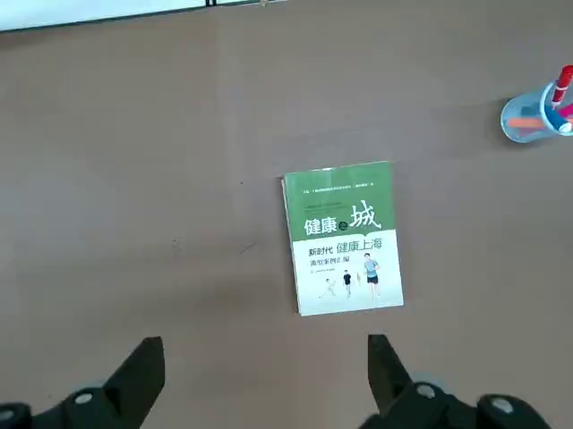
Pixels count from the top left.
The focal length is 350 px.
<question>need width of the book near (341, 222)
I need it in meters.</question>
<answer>Around 0.17m across.</answer>
